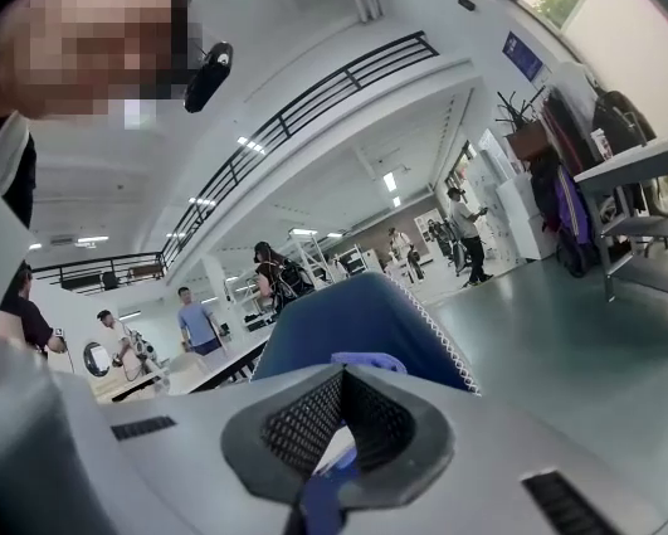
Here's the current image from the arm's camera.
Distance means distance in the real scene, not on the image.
From point (x=443, y=130) to point (x=405, y=127) it is 1.19 meters.
From point (x=443, y=314) to point (x=450, y=321) it is 0.29 meters.
From point (x=473, y=161) to point (x=250, y=188) it is 3.57 meters.
From the viewpoint of this photo, point (x=287, y=334) is 0.37 meters away.
From the viewpoint of this photo, point (x=450, y=321) is 1.77 meters away.
